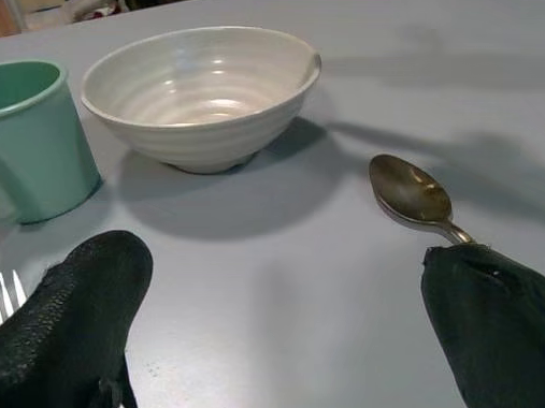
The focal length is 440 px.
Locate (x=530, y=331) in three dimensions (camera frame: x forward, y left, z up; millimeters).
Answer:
(69, -40, -20)

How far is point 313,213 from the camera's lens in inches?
10.75

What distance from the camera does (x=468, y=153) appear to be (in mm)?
316

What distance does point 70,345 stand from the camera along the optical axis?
62 mm

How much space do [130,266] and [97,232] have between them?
20.2cm

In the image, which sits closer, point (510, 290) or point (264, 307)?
point (510, 290)

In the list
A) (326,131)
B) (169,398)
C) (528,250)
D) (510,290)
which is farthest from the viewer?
(326,131)

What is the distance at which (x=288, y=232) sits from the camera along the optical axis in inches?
10.27

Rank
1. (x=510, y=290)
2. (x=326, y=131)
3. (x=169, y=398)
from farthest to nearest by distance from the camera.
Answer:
(x=326, y=131), (x=169, y=398), (x=510, y=290)

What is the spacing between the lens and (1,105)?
0.283 m

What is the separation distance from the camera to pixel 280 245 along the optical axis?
0.832 ft

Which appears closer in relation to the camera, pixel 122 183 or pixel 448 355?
pixel 448 355

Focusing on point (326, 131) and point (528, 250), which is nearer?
point (528, 250)

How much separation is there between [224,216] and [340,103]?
0.163 metres

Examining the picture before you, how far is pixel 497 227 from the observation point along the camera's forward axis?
257 millimetres

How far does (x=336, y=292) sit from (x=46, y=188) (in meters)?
0.185

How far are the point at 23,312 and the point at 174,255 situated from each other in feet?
0.614

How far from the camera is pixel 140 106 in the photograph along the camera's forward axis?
0.331m

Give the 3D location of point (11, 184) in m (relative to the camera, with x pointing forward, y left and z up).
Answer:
(0.249, 0.154, 0.012)

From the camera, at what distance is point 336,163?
1.018 ft

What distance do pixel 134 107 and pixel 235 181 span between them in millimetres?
102

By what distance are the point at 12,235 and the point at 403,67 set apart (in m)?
0.361

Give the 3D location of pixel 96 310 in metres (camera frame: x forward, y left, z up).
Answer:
(0.068, 0.028, -0.017)
